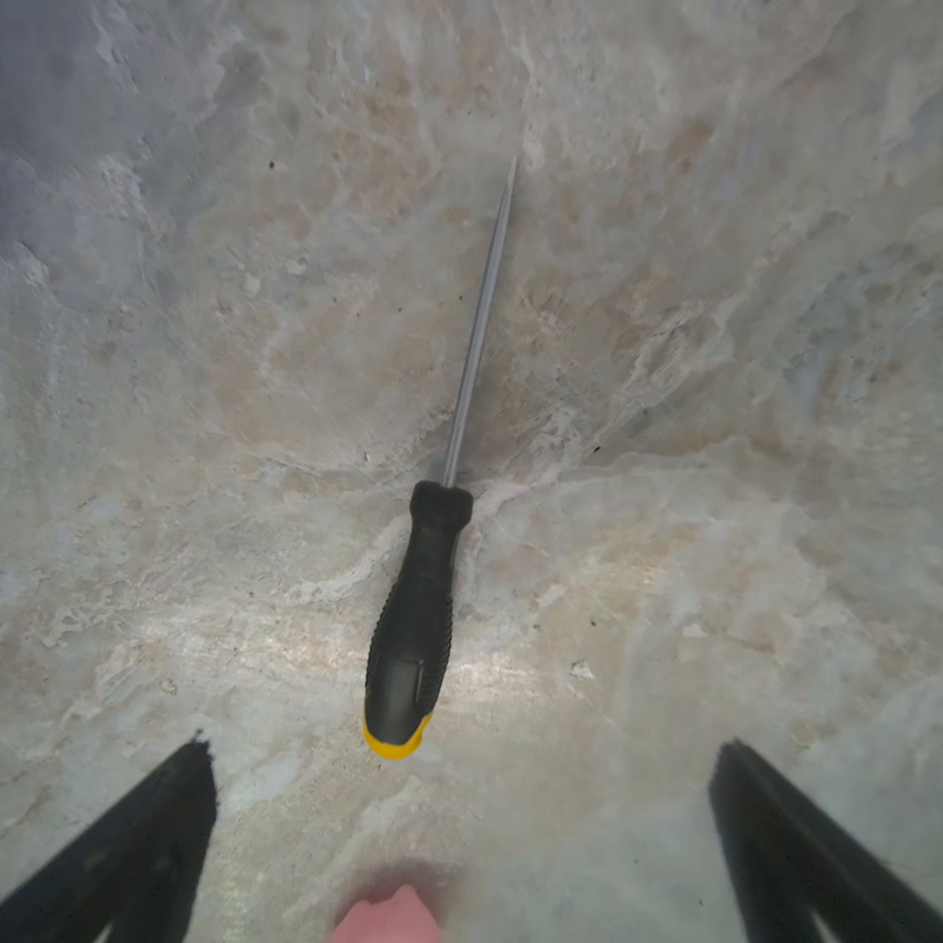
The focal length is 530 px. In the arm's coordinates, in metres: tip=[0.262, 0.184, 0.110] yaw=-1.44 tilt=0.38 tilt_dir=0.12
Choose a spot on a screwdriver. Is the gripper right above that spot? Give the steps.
Screwdriver: pixel (408, 646)
Spot straight below the gripper: (487, 596)
Error right in the picture: about -0.025 m
Error up in the picture: about -0.008 m
Picture right, in the arm's axes = (cos(yaw), sin(yaw)) = (cos(-1.44), sin(-1.44)) = (0.130, -0.991)
Picture up, in the arm's axes = (-sin(yaw), cos(yaw)) = (0.991, 0.130)
Move = error right * picture right + error up * picture up = -0.025 * (0.130, -0.991) + (-0.008) * (0.991, 0.130) = (-0.011, 0.024) m
Goal = tip + move = (0.262, 0.184) + (-0.011, 0.024) = (0.251, 0.208) m
Distance to move = sqrt((-0.011)^2 + 0.024^2) = 0.026 m
Lined up (within 0.02 m)? 0.026 >= 0.02, so no
